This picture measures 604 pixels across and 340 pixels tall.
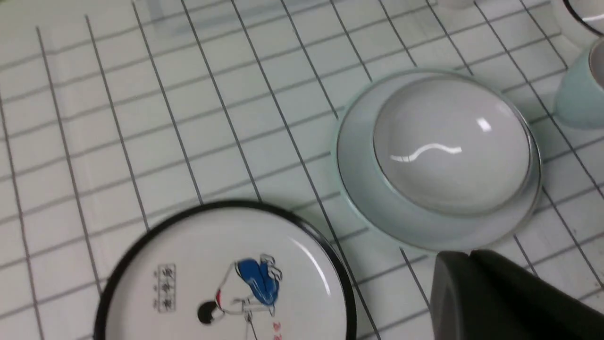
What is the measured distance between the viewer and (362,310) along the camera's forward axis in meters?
0.340

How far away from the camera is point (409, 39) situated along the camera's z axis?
43.3 cm

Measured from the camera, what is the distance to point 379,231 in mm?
342

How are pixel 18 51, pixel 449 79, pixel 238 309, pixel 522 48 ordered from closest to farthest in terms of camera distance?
pixel 238 309, pixel 449 79, pixel 18 51, pixel 522 48

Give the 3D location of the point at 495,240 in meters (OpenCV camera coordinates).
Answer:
(0.157, 0.053, 0.349)

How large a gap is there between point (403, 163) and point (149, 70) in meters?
0.252

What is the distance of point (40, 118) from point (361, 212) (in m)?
0.297

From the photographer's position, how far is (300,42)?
0.426 m

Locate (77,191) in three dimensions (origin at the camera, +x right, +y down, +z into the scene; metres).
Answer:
(-0.191, 0.013, 0.362)

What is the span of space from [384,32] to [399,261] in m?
0.231

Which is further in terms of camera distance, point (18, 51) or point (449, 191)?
point (18, 51)

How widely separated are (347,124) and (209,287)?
179 mm

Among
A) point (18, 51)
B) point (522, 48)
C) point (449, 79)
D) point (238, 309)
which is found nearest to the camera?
point (238, 309)

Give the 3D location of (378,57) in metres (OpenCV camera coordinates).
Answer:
(0.074, -0.117, 0.424)

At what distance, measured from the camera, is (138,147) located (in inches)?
14.94

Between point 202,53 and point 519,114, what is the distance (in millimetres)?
291

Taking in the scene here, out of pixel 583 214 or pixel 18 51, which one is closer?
pixel 583 214

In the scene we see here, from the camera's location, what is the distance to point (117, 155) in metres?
0.376

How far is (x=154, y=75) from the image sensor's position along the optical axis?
40.5cm

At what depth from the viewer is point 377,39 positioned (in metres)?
0.432

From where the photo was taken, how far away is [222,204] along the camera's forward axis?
0.342 m

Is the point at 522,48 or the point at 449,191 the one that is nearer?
the point at 449,191

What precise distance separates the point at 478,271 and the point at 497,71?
0.377 m
